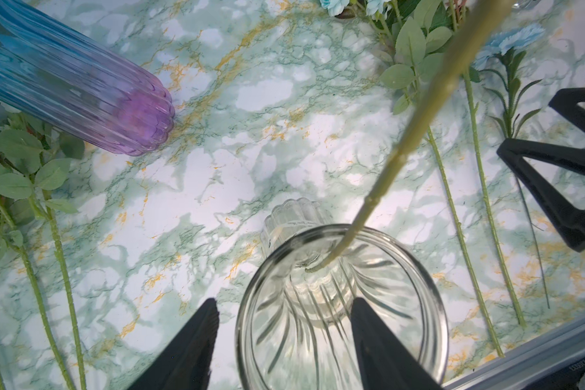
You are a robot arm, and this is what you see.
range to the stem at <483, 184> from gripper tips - 38 centimetres
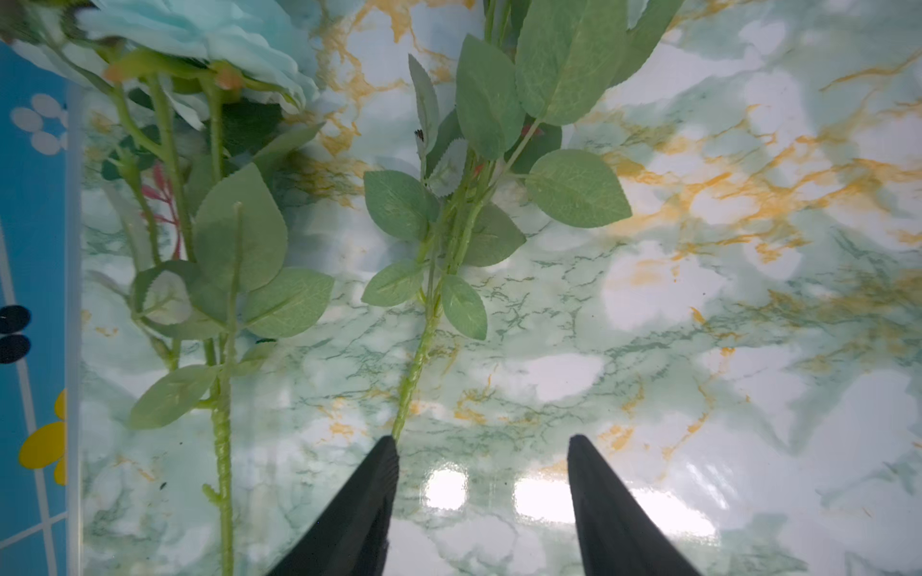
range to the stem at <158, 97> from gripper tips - 18 centimetres
